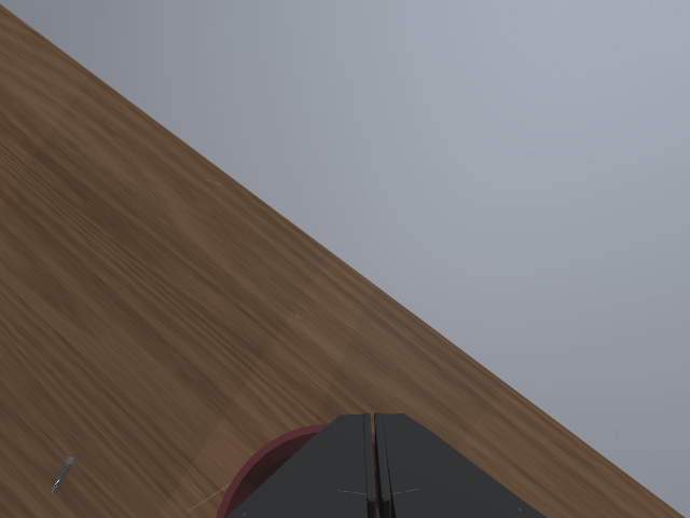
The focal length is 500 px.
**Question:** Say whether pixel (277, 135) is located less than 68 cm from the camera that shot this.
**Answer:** no

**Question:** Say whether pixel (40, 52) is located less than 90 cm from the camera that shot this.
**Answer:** yes

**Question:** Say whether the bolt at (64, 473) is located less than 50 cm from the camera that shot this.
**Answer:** yes

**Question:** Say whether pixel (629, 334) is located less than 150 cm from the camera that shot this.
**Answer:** yes

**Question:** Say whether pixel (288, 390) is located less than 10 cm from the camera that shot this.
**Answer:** no

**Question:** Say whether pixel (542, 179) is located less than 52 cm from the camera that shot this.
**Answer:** no

